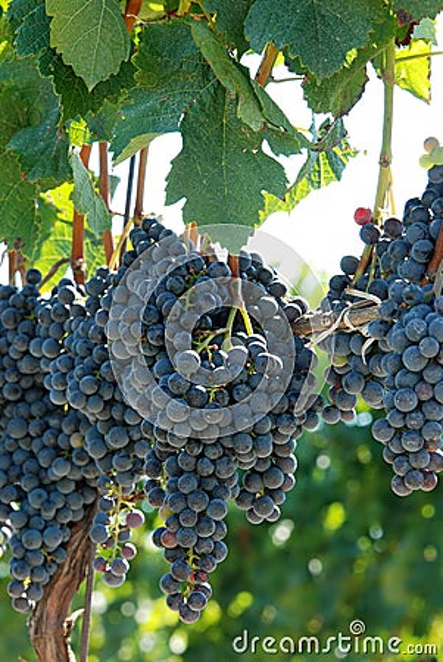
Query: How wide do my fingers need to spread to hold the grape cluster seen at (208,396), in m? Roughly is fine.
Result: 0.10 meters.
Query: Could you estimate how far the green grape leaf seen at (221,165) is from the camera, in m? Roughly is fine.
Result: 0.85 meters.
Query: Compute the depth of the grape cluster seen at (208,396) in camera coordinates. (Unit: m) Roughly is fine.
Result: 0.82 meters.
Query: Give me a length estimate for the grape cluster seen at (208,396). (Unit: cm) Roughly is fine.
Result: 20 centimeters.
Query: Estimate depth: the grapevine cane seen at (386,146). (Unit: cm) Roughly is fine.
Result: 87 centimeters.
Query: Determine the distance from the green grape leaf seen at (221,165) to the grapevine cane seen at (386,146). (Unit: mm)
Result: 93 millimeters.
